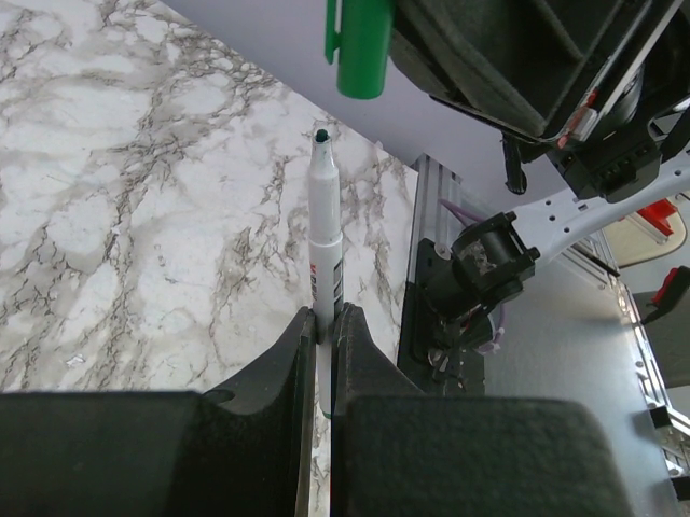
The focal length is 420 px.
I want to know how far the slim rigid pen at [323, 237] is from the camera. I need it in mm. about 113 millimeters
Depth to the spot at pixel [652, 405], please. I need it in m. about 0.720 meters
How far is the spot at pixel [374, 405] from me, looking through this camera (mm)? about 36 millimeters
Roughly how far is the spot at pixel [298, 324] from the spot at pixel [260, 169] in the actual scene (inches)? about 16.6 inches
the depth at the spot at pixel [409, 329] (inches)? about 19.7 inches
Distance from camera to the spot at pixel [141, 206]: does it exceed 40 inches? no
